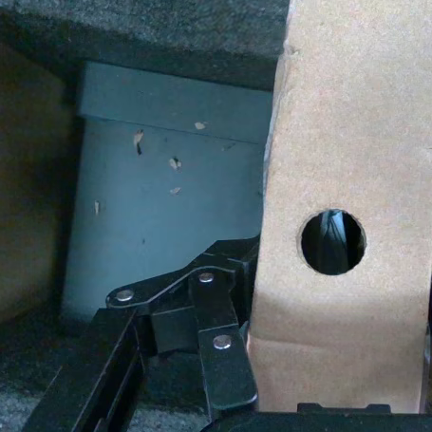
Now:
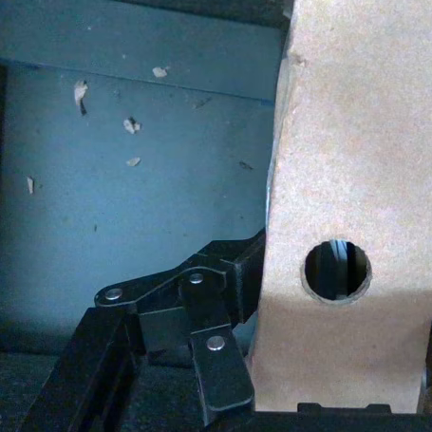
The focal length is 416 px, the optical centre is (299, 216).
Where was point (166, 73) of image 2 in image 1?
[204, 126]
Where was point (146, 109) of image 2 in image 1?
[186, 151]
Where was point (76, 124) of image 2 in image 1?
[133, 161]
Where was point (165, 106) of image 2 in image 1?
[201, 150]
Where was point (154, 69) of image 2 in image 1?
[195, 123]
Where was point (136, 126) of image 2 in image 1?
[178, 164]
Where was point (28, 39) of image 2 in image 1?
[104, 101]
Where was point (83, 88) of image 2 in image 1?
[140, 135]
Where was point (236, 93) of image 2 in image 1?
[255, 141]
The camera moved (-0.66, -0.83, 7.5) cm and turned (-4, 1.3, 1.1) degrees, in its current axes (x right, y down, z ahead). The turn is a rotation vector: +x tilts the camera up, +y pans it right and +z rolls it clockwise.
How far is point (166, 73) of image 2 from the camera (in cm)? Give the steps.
In image 1: (204, 126)
Lens distortion: small
Corrected for the turn = (204, 126) rotated by (4, -1.3, -1.1) degrees = (190, 96)
Shift in x = 190 − 166 = 24 px
Pixels from centre = 190 − 299 = -109 px
Depth = (focal length × move right − pixels from centre × move ahead) ÷ shift = (416 × (-0.66) − (-109) × 7.5) ÷ 24 = (-274.56 − (-817.5)) ÷ 24 = 542.94 ÷ 24 = 22.6 cm
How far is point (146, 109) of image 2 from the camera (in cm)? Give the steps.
In image 1: (186, 151)
Lens distortion: small
Corrected for the turn = (186, 151) rotated by (4, -1.3, -1.1) degrees = (173, 123)
Shift in x = 173 − 146 = 27 px
Pixels from centre = 173 − 299 = -126 px
Depth = (focal length × move right − pixels from centre × move ahead) ÷ shift = (416 × (-0.66) − (-126) × 7.5) ÷ 27 = (-274.56 − (-945)) ÷ 27 = 670.44 ÷ 27 = 24.8 cm
